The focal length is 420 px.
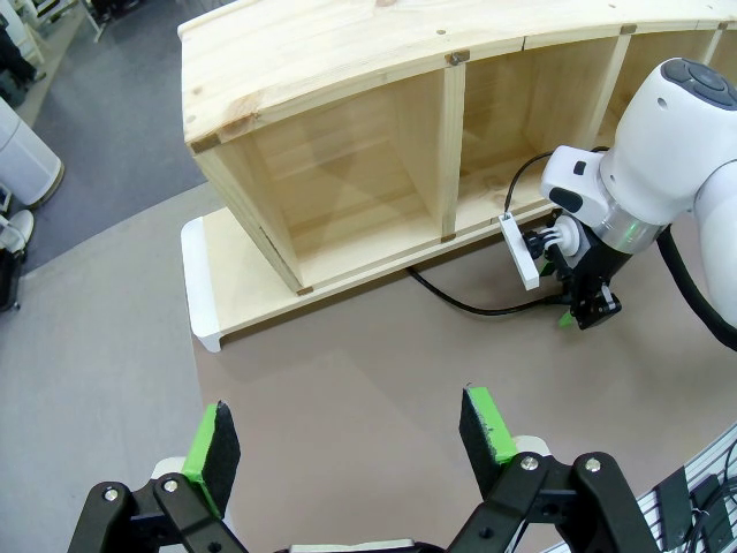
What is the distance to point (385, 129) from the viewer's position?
571mm

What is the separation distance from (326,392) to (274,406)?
2.86 inches

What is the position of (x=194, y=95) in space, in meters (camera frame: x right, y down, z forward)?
(-0.146, -0.157, 0.304)

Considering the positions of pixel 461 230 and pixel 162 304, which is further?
pixel 162 304

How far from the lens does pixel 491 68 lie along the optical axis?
0.52 metres

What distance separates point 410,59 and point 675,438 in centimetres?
54.9

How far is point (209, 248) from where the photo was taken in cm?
58.2

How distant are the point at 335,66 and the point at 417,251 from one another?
0.28 metres

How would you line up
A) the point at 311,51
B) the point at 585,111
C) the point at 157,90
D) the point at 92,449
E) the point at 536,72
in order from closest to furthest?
the point at 311,51
the point at 585,111
the point at 536,72
the point at 92,449
the point at 157,90

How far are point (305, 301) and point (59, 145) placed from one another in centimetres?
195.6

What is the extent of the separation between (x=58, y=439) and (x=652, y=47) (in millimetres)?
1649

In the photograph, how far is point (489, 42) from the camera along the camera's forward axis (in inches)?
11.05

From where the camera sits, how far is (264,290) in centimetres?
53.7

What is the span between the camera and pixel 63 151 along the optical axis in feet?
5.15

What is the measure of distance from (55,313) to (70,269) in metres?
0.17

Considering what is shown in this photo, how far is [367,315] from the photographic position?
55.6cm

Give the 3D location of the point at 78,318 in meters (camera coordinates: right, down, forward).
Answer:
(-0.932, 0.116, 1.117)

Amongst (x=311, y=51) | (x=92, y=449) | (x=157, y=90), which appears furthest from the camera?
(x=157, y=90)

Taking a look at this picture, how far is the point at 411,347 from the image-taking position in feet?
1.74

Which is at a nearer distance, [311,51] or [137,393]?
[311,51]

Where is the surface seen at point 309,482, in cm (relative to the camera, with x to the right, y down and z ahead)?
(-7.3, 24.8, 47.7)

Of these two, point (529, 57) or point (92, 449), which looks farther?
point (92, 449)

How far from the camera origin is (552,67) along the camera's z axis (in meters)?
0.42
